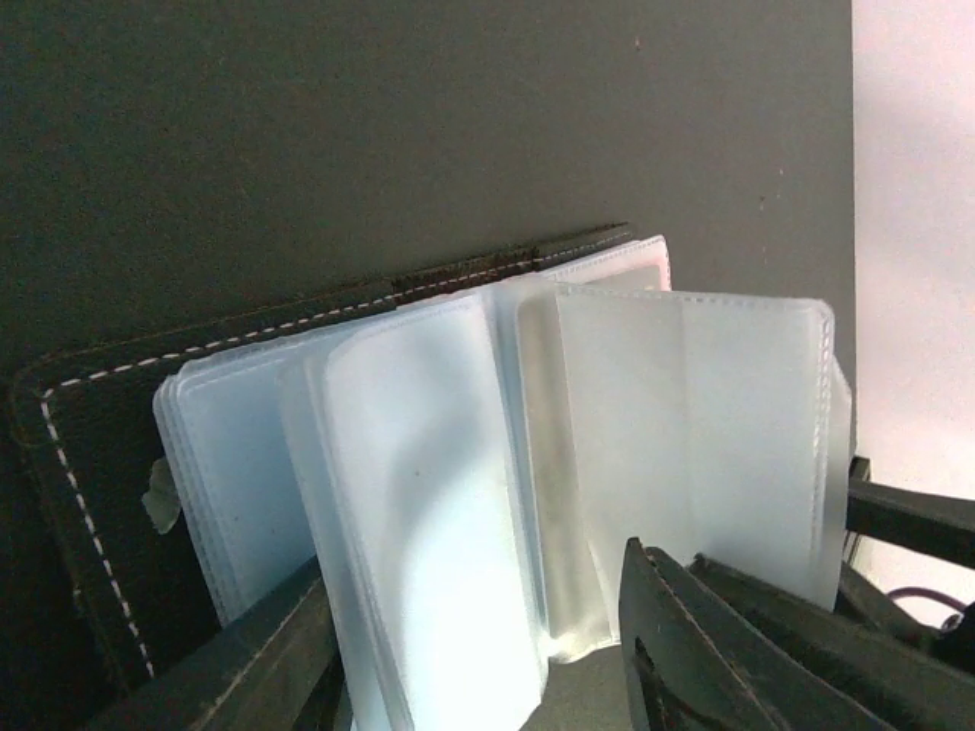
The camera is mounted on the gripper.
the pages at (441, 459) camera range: 4.2 inches
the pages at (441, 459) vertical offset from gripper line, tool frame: 0.4 inches up
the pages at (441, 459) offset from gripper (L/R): 0.4 inches left
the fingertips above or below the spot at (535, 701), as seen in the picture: above
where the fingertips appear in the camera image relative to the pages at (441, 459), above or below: below
